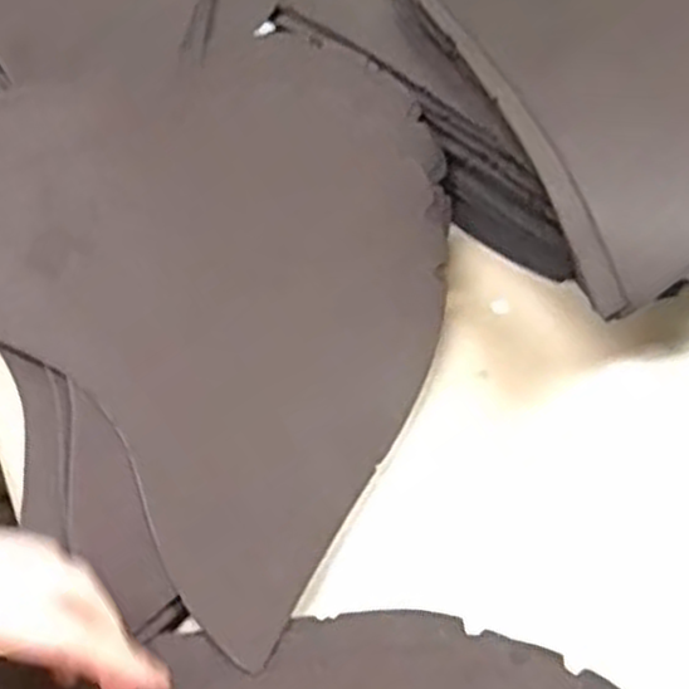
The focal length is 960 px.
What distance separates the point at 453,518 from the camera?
43.3 centimetres

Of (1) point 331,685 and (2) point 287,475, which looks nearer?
(1) point 331,685

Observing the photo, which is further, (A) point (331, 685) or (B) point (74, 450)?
(B) point (74, 450)

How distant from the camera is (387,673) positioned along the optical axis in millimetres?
369

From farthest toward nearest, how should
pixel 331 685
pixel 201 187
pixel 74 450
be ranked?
pixel 201 187, pixel 74 450, pixel 331 685

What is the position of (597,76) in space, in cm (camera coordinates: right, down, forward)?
(11.3, -12.2, 46.2)

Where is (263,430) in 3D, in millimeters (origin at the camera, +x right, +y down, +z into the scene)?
(-36, 38, 418)

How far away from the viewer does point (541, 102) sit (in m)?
0.450

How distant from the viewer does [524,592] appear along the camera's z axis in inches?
16.64

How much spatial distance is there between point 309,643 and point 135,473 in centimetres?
10.1

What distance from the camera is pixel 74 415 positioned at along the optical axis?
1.354 ft

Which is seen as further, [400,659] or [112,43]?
[112,43]

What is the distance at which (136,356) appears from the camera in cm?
42.0

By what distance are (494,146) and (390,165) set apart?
47 millimetres

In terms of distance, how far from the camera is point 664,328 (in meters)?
0.497

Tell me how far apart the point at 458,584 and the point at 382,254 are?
0.497ft

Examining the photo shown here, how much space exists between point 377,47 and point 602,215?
13.9 centimetres

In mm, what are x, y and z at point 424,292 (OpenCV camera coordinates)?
(35, -24, 454)

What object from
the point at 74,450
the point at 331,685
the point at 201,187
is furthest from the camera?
the point at 201,187

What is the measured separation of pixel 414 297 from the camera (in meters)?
0.452

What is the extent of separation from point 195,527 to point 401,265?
6.07 inches

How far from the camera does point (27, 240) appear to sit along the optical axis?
1.399 feet

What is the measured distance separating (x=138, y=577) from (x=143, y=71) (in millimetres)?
244
